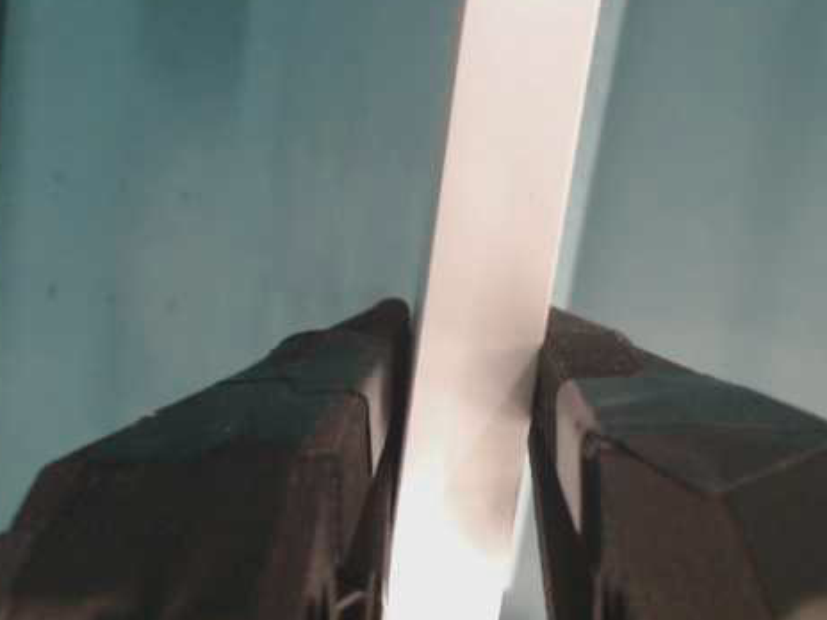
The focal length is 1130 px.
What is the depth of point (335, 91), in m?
0.367
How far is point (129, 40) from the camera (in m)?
0.360
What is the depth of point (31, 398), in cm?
38.6
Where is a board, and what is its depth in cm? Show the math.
Location: (532, 104)
Opposite edges: (434, 230), (557, 247)
Apparent size = √((557 - 434)² + (247 - 230)²) = 124 px
Physical size ≈ 1.5 cm
Depth = focal length × physical size / apparent size = 1130 × 1.5 / 124 = 13.7 cm
